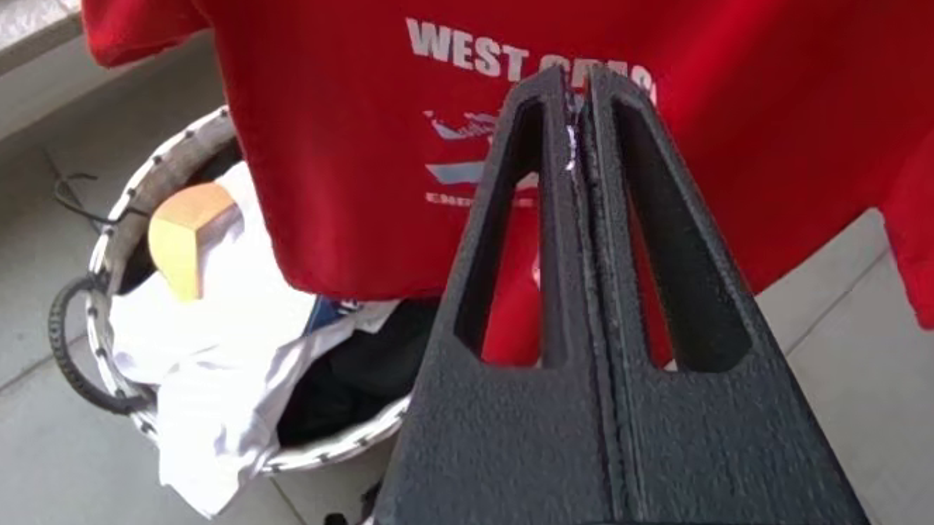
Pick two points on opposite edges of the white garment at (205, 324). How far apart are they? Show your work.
True span: about 18.4 cm
Edge pixels: (150, 276), (288, 396)
Span in the image = sqrt((288 - 150)^2 + (396 - 276)^2) = 183 px
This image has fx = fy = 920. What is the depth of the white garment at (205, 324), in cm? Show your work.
Depth = focal length * true span / span in the image = 920 * 18.4 / 183 = 92.5 cm
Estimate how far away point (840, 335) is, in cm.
138.9
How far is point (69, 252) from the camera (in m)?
1.191
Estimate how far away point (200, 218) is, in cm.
89.4
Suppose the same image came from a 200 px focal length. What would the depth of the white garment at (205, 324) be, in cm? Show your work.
Depth = focal length * true span / span in the image = 200 * 18.4 / 183 = 20.1 cm
